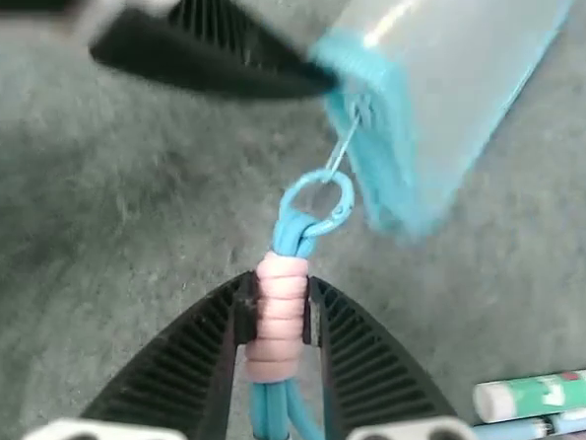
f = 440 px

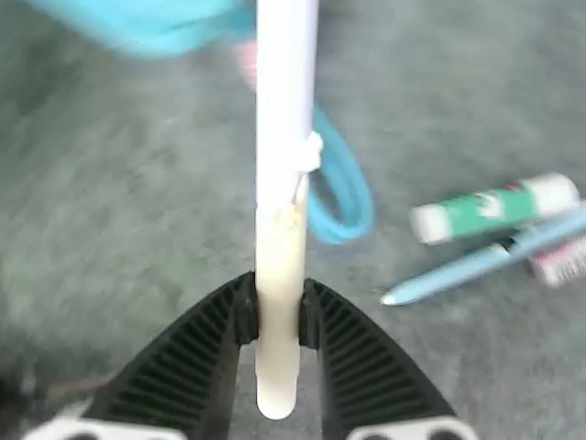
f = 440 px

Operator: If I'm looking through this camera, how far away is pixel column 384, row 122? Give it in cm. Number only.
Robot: 23.1
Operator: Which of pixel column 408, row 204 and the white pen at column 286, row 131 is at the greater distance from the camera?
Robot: pixel column 408, row 204
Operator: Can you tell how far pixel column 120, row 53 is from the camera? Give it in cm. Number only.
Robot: 21.7
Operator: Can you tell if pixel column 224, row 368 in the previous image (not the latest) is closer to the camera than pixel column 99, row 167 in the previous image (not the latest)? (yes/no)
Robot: yes
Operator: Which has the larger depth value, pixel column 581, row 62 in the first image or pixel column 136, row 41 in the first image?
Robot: pixel column 581, row 62 in the first image
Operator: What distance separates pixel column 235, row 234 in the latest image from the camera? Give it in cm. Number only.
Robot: 24.1
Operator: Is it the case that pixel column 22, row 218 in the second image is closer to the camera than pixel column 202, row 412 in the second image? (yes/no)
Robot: no
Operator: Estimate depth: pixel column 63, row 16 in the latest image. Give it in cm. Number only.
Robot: 21.2
